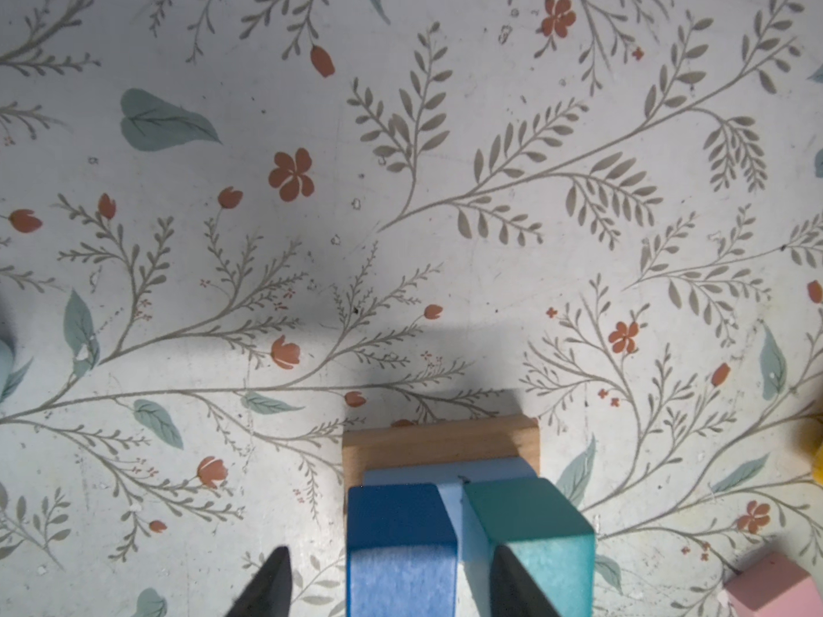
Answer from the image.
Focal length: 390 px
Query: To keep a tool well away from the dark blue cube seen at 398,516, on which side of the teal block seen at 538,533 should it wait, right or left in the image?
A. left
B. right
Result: B. right
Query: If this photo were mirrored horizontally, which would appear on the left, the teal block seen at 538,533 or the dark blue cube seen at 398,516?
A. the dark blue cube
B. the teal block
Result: B. the teal block
